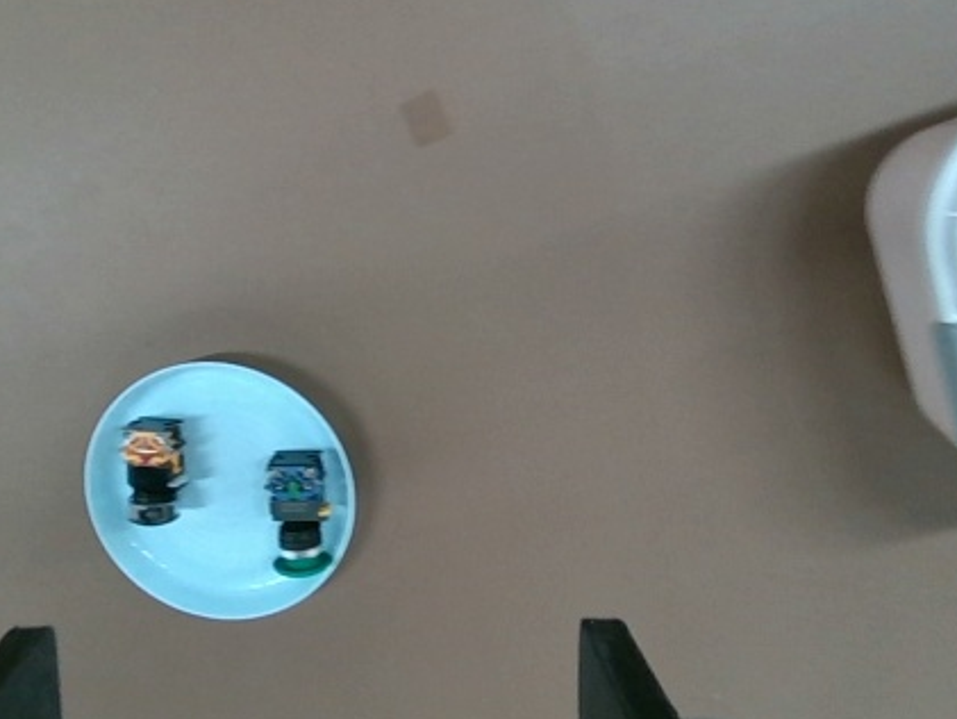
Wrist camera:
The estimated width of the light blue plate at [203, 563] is 18.1 centimeters.
